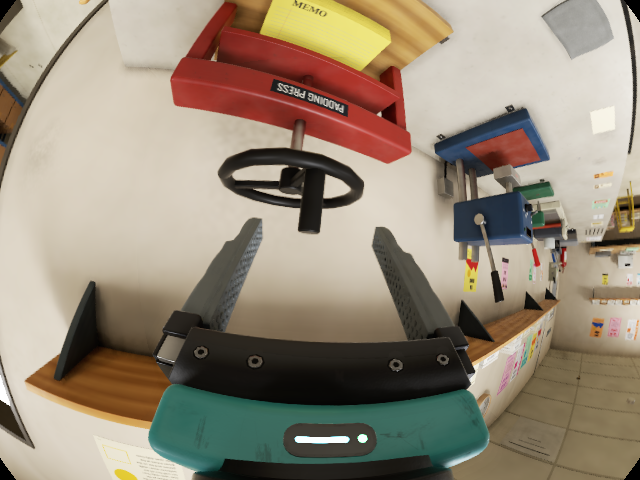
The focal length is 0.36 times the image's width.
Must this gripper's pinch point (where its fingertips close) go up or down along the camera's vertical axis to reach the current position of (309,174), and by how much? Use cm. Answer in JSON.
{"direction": "up", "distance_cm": 5.8}

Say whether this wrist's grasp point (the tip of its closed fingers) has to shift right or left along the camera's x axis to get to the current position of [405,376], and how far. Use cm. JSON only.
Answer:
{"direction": "right", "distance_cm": 2.3}

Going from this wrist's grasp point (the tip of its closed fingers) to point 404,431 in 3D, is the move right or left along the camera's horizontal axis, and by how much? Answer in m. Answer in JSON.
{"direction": "right", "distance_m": 0.019}

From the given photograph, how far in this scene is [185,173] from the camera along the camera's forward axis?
464mm

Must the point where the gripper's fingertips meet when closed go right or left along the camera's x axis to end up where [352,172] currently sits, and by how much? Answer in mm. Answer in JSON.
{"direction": "right", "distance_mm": 36}

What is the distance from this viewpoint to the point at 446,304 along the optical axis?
838 mm

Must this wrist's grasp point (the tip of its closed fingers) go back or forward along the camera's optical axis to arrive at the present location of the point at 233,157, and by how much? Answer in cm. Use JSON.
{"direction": "forward", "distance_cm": 5.8}

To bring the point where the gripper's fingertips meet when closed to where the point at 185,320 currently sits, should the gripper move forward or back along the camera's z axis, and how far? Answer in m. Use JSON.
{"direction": "back", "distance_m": 0.099}

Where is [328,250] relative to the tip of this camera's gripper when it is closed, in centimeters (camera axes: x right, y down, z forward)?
(2.3, 3.3, 44.5)

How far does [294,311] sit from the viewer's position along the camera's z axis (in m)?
0.562

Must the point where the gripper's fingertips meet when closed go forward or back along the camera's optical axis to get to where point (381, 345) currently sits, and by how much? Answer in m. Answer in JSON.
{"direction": "back", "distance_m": 0.108}

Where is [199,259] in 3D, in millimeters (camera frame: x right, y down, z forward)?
(-269, 43, 472)

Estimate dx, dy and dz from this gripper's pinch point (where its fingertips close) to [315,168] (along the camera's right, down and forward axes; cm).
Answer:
(-0.3, -6.4, 5.2)

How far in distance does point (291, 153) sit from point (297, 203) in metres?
0.178

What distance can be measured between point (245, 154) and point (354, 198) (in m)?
0.155

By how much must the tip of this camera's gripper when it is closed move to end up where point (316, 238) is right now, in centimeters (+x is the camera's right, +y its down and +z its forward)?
(-0.8, 0.2, 43.2)

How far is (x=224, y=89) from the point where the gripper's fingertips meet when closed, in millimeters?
236

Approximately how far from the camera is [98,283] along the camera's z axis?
1.165 feet

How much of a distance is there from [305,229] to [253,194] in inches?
6.98

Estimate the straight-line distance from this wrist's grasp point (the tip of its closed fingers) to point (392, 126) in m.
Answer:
0.292
